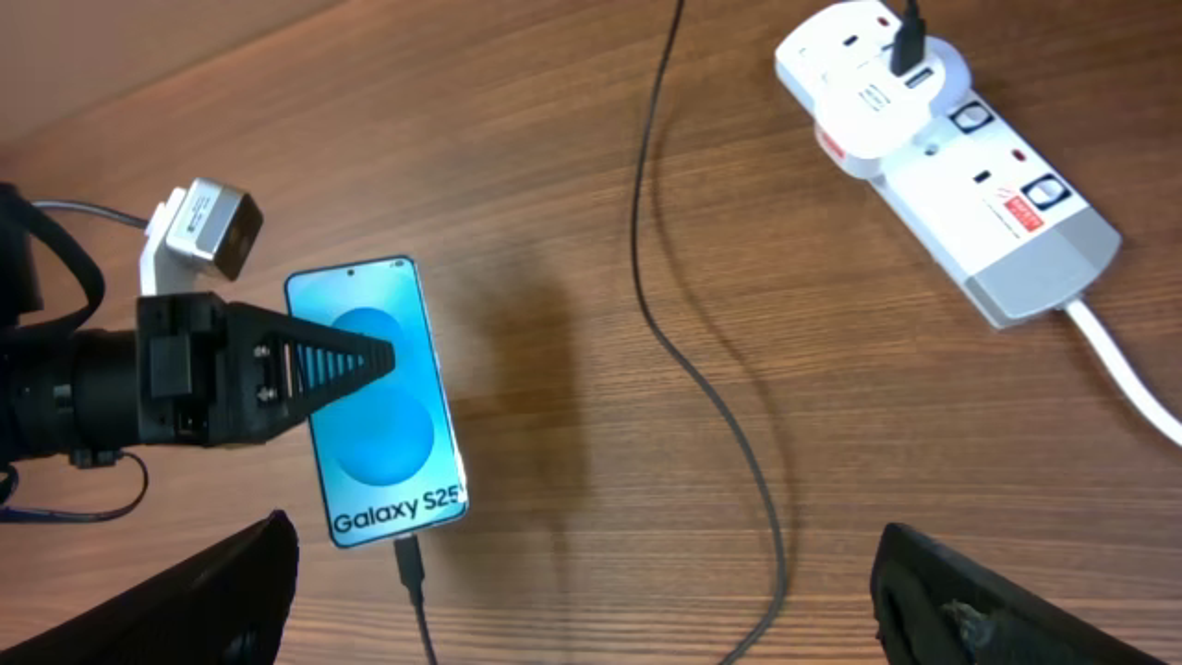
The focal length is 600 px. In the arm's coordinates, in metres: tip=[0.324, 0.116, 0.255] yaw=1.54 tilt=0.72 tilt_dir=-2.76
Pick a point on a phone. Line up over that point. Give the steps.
Phone: at (383, 440)
Where the gripper would land: (742, 488)
Error right in the image ≈ -0.170 m
Error up in the image ≈ 0.025 m
Image right, in the arm's axes = (cos(yaw), sin(yaw)) = (cos(1.54), sin(1.54)) = (0.031, 1.000)
Image up, in the arm's axes = (-sin(yaw), cos(yaw)) = (-1.000, 0.031)
Move = error right × image right + error up × image up = -0.170 × (0.031, 1.000) + 0.025 × (-1.000, 0.031) = (-0.030, -0.169) m
Goal = tip + move = (0.324, 0.116) + (-0.030, -0.169) = (0.294, -0.053) m
Length of the move = √((-0.030)² + (-0.169)²) = 0.172 m
Lined up to begin with (within 0.02 m)? 0.172 ≥ 0.02, so no
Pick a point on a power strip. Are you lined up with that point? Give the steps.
Power strip: at (913, 135)
Where the gripper would land: (742, 488)
Error right in the image ≈ 0.098 m
Error up in the image ≈ 0.175 m
Image right, in the arm's axes = (cos(yaw), sin(yaw)) = (cos(1.54), sin(1.54)) = (0.031, 1.000)
Image up, in the arm's axes = (-sin(yaw), cos(yaw)) = (-1.000, 0.031)
Move = error right × image right + error up × image up = 0.098 × (0.031, 1.000) + 0.175 × (-1.000, 0.031) = (-0.172, 0.103) m
Goal = tip + move = (0.324, 0.116) + (-0.172, 0.103) = (0.152, 0.219) m
Length of the move = √((-0.172)² + 0.103²) = 0.200 m
Lined up (within 0.02 m)? 0.200 ≥ 0.02, so no
